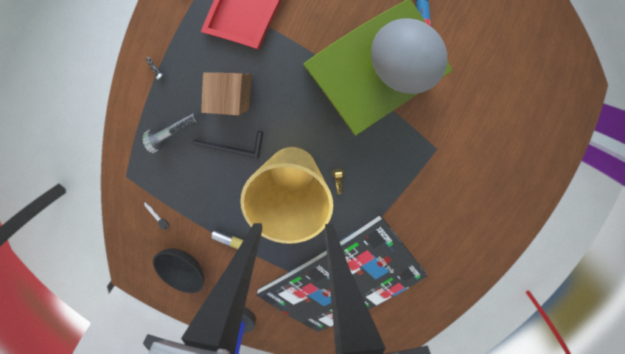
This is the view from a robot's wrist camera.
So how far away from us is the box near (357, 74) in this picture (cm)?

about 17.9 cm

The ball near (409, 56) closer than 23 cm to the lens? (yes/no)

yes

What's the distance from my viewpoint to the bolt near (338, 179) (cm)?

about 26.4 cm

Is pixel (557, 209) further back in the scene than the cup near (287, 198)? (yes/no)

yes

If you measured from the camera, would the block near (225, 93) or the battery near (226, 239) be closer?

the block

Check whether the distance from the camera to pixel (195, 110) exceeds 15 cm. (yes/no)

yes

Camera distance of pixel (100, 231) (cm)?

about 133.5 cm

